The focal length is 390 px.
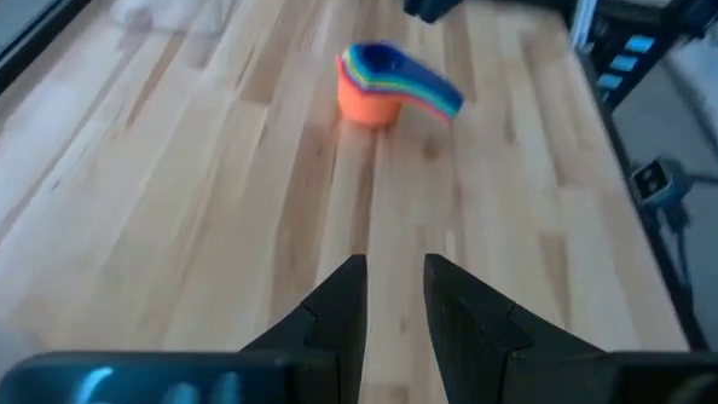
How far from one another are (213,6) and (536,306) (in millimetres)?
566

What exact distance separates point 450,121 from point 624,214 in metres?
0.232

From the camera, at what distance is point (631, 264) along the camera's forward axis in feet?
1.347

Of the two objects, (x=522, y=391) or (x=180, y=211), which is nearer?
(x=522, y=391)

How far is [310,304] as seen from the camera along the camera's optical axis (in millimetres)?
74

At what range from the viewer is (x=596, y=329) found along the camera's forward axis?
361mm

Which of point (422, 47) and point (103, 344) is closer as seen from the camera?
point (103, 344)

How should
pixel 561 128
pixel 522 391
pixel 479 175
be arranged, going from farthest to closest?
pixel 561 128, pixel 479 175, pixel 522 391

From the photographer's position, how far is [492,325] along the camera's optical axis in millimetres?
66

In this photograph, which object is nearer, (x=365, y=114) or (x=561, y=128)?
(x=365, y=114)

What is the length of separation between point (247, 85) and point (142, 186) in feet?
0.591

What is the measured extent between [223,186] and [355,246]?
0.146 metres

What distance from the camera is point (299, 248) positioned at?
0.367 metres

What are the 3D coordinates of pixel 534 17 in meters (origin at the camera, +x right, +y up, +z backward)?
(0.315, 0.330, -0.694)

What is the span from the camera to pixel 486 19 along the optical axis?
662 millimetres

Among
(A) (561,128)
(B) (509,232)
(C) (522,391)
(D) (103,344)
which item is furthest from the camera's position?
(A) (561,128)

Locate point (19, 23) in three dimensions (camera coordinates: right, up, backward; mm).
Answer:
(-393, 206, -456)

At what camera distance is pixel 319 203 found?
399 mm

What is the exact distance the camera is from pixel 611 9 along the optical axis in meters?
0.721

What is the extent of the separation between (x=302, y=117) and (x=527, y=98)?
1.058 ft

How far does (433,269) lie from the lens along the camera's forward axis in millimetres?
97

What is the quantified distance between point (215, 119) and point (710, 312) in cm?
56.1

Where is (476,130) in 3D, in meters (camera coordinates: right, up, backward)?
(0.150, 0.092, -0.498)
